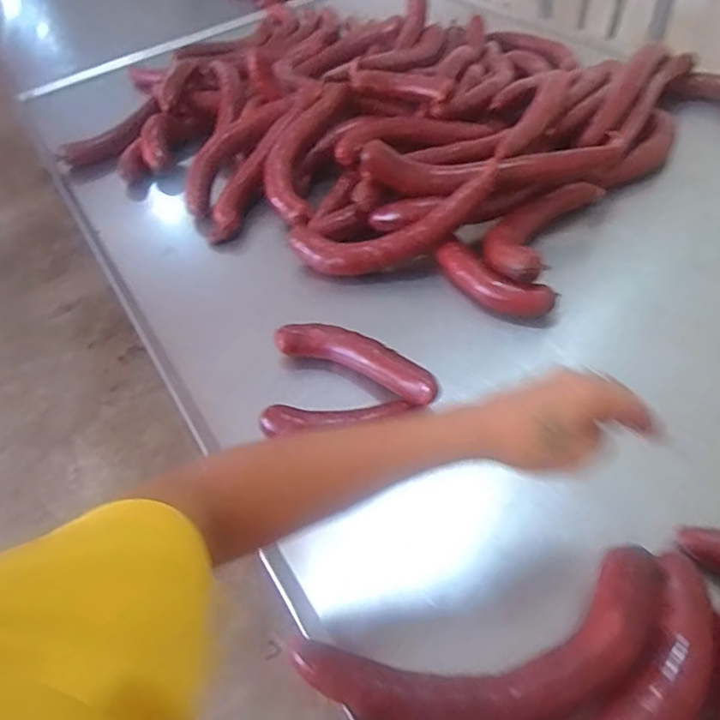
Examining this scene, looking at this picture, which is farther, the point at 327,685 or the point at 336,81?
the point at 336,81

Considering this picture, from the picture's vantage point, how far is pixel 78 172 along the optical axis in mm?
1084

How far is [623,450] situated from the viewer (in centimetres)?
57.7

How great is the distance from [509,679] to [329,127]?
84.0cm

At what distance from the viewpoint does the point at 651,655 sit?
407mm

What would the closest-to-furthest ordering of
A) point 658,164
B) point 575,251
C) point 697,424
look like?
point 697,424 → point 575,251 → point 658,164

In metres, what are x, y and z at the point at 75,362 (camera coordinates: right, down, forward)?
(-1.006, 0.008, 1.992)

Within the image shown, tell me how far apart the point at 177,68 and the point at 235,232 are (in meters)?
0.463

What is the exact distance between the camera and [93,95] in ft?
5.049

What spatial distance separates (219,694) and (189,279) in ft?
2.999

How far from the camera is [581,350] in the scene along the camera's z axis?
66.3 centimetres

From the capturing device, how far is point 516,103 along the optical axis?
95.8cm

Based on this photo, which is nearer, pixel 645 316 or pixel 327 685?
pixel 327 685

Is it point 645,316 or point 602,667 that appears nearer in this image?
point 602,667

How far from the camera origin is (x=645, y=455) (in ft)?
1.863

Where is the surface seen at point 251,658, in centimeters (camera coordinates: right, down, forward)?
(-24.0, 66.0, 124.3)

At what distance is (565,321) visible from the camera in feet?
2.266

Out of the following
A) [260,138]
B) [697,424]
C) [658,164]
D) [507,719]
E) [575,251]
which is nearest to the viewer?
[507,719]

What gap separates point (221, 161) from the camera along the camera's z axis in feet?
3.166

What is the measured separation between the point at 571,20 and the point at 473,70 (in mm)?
1792

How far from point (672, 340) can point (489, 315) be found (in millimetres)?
212

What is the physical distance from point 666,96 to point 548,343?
63.7cm

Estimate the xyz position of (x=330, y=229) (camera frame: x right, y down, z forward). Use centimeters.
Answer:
(-4.4, -19.5, 83.9)
